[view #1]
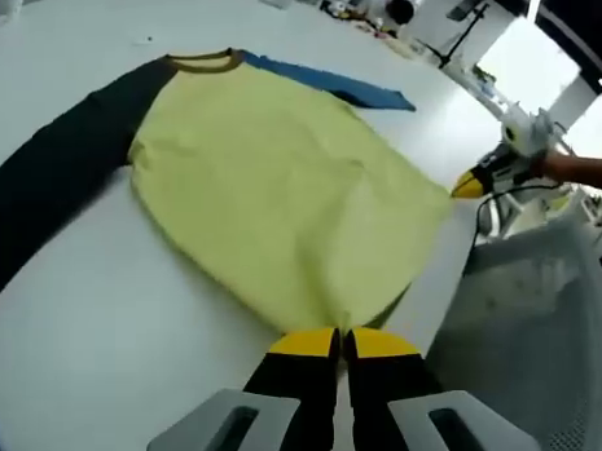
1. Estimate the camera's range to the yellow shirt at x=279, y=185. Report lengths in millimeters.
263 mm
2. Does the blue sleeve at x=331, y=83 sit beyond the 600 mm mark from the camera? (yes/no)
no
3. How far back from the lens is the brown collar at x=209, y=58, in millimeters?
356 mm
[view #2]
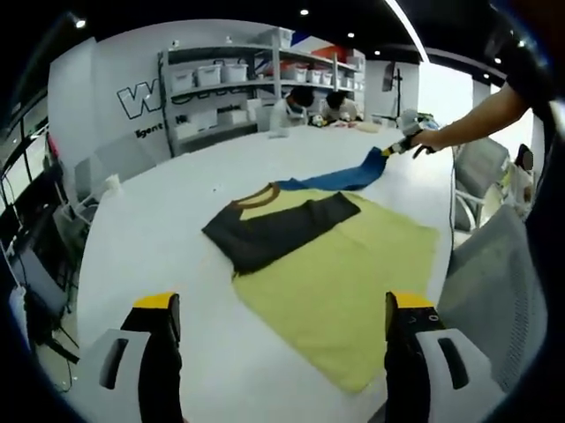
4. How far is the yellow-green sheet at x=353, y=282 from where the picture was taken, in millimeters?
255 mm
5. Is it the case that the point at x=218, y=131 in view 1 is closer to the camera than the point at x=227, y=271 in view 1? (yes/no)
no
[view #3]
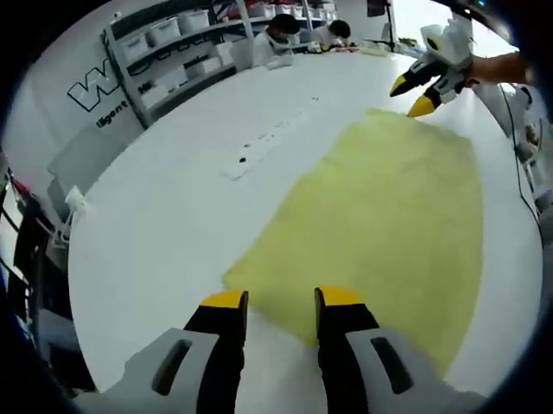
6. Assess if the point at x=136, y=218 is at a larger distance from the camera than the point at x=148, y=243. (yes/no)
yes
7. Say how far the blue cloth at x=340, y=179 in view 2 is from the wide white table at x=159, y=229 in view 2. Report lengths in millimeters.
517 mm
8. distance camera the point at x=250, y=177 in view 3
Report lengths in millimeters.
223 mm
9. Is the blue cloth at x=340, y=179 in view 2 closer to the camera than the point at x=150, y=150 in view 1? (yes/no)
no
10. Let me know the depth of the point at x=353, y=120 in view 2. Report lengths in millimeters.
1719 mm
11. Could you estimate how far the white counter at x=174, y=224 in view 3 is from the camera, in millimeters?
203 mm
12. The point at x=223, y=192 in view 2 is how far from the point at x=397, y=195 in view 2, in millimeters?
490 mm
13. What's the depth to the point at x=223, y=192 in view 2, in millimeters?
506 mm
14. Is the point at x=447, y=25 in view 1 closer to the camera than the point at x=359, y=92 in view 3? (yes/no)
no
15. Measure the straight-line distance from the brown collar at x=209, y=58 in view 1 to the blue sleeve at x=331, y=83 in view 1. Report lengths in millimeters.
236 mm
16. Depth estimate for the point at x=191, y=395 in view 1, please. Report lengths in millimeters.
135 mm
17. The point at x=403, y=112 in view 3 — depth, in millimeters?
267 mm
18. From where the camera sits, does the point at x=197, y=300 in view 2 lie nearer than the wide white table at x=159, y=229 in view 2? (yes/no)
yes
